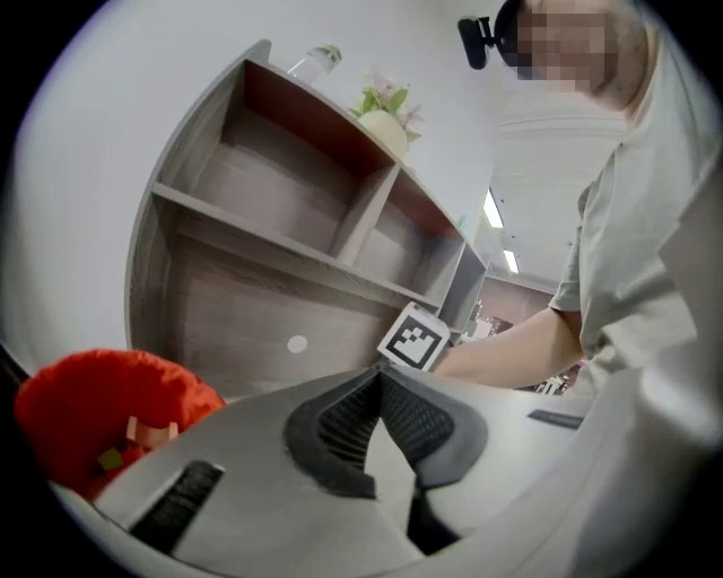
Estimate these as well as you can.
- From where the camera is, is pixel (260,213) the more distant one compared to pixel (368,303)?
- no
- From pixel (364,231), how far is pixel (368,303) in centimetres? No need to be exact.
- 26 cm
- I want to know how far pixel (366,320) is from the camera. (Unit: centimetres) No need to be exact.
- 51 cm
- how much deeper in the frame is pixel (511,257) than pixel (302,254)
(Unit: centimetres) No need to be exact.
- 275 cm
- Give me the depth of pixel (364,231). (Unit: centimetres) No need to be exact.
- 28 cm
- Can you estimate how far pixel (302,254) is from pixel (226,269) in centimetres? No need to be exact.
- 18 cm
